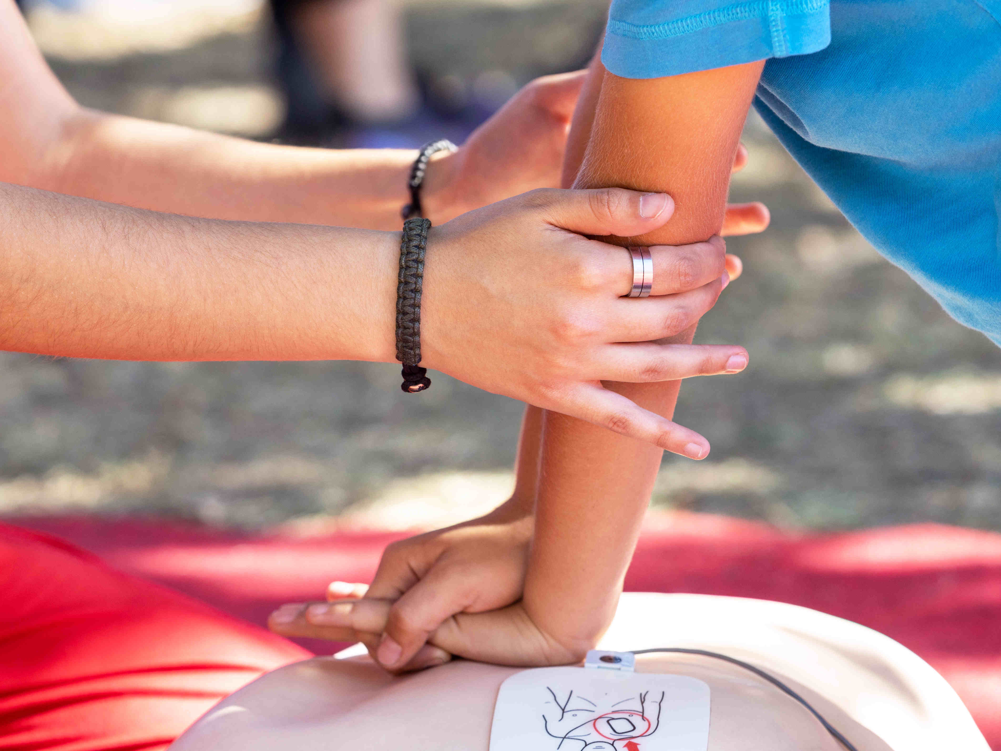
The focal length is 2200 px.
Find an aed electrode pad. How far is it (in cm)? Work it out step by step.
Pixel: (598, 743)
Endpoints: (490, 745), (707, 740)
Size in pixels = sqrt((707 - 490)**2 + (745 - 740)**2) = 217 px
Actual size ~ 8.8 cm
Distance = focal length * actual size / size in pixels = 2200 * 8.8 / 217 = 89.2 cm
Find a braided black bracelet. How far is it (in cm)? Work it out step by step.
Pixel: (411, 303)
Endpoints: (408, 391), (412, 219)
Size in pixels = sqrt((412 - 408)**2 + (391 - 219)**2) = 172 px
Actual size ~ 6.9 cm
Distance = focal length * actual size / size in pixels = 2200 * 6.9 / 172 = 88.3 cm
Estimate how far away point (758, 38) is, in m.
0.843
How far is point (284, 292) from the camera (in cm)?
88.9
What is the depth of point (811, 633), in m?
1.014
